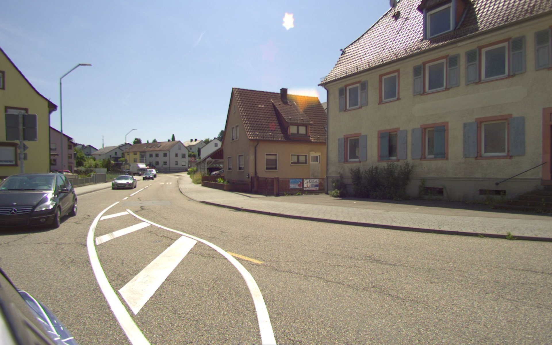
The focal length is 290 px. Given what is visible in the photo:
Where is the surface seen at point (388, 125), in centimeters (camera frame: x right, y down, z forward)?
(637, -245, 1568)

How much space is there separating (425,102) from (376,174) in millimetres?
4257

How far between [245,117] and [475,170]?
17.2 metres

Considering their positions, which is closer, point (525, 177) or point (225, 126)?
point (525, 177)

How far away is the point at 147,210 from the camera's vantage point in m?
12.9

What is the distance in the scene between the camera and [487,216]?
9211 millimetres

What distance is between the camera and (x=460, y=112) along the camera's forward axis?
12893 millimetres

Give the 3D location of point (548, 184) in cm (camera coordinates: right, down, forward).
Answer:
(1019, 46, 1057)

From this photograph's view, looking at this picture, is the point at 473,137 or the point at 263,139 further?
the point at 263,139

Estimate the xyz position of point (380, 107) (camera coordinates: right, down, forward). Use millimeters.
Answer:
(6065, -3495, 16018)

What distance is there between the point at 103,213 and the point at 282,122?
17238 mm

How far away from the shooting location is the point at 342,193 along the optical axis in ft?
54.0

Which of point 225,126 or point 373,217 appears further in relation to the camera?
point 225,126

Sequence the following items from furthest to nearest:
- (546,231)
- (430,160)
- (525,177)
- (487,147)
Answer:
(430,160), (487,147), (525,177), (546,231)

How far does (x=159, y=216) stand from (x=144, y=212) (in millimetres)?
1421

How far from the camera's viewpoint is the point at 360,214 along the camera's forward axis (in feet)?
34.0

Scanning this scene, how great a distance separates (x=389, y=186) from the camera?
49.1ft

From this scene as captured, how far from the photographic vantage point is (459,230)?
7.25m

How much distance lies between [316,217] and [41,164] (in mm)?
24305

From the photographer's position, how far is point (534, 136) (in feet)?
36.0

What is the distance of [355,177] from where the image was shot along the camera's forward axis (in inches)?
651

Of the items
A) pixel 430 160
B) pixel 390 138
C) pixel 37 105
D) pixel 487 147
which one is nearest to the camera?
pixel 487 147

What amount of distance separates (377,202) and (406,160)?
3050mm
